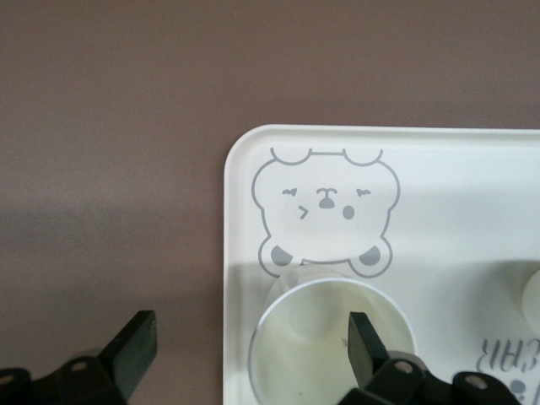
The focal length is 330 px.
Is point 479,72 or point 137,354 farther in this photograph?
point 479,72

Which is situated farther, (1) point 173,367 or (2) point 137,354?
(1) point 173,367

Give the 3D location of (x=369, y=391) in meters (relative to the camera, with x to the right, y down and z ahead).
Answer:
(0.027, 0.051, 0.090)

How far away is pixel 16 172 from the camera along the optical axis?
22.4 centimetres

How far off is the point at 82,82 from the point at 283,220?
0.556 ft

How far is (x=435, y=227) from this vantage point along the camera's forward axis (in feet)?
0.756

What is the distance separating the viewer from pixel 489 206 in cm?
23.2

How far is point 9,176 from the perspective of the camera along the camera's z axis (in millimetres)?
224

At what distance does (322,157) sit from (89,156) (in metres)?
0.162

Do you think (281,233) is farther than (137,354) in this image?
Yes

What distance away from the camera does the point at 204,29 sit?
0.746 feet

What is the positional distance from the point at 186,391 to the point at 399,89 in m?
0.261

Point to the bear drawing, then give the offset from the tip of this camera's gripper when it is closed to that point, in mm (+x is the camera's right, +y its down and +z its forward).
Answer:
(325, 209), offset (47, -60, 63)

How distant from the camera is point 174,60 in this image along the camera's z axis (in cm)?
22.7

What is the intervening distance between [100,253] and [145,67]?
133 millimetres

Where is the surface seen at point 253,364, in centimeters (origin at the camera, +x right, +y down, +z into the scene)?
(-1.0, 8.4, 17.3)

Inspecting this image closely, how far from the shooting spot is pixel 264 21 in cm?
22.9

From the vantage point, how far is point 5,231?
0.224 meters
